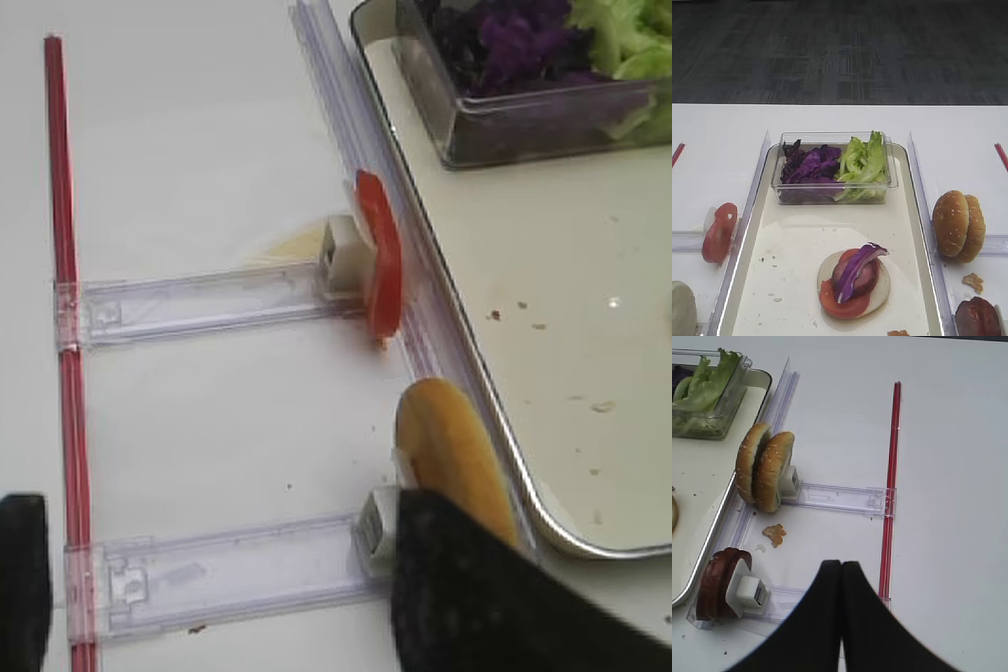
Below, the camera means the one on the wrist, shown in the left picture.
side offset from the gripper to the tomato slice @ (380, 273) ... 7 cm to the right
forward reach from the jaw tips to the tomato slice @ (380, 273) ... 24 cm
